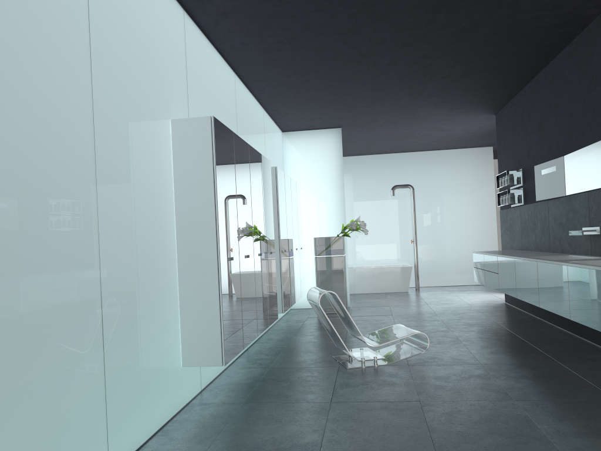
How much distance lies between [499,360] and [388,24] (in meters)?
3.93

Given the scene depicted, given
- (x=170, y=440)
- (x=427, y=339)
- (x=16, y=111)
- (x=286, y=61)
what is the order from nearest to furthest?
1. (x=16, y=111)
2. (x=170, y=440)
3. (x=427, y=339)
4. (x=286, y=61)

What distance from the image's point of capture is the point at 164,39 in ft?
15.1

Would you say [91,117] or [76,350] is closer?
[76,350]

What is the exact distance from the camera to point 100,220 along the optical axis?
3.34 metres

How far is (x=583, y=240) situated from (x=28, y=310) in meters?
6.26

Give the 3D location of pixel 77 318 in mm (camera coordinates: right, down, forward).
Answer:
(-1299, 476, 3034)

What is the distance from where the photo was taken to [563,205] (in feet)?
23.3

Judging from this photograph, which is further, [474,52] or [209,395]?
[474,52]

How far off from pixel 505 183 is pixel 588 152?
3.18m

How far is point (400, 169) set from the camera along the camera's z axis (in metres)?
14.6

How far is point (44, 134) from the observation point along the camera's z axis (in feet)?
9.19

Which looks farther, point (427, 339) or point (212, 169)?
point (427, 339)

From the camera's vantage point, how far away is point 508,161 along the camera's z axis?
9742mm

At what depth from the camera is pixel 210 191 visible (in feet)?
15.1

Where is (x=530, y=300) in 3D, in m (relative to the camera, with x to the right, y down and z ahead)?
(2.82, 0.79, 6.38)

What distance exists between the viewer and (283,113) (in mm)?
9511

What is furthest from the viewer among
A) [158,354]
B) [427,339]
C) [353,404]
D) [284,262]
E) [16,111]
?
[284,262]

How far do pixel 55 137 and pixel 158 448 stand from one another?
2239 mm

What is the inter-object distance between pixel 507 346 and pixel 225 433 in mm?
4014

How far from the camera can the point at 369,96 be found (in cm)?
869

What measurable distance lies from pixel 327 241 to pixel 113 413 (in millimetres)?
7075

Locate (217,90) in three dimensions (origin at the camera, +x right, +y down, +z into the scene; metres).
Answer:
(-1.00, -1.76, 6.24)
